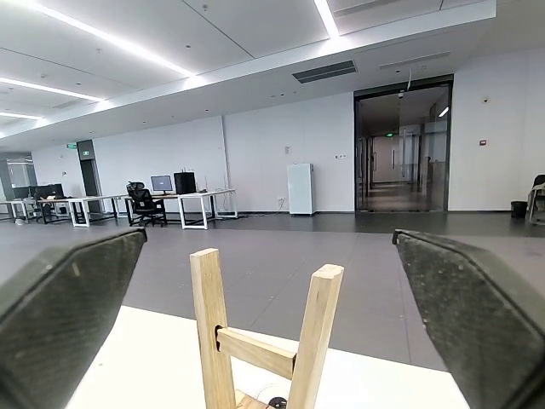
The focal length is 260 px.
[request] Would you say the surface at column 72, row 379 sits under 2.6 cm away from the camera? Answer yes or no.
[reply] No
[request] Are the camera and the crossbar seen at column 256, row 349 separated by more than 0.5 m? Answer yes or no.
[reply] No
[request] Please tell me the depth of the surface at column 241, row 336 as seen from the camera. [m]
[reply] Somewhere near 0.246 m.
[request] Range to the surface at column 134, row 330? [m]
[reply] The depth is 0.560 m.
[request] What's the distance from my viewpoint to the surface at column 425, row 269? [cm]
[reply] Its depth is about 7.7 cm.
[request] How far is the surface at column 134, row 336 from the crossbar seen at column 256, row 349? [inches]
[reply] My estimate is 16.7 in.
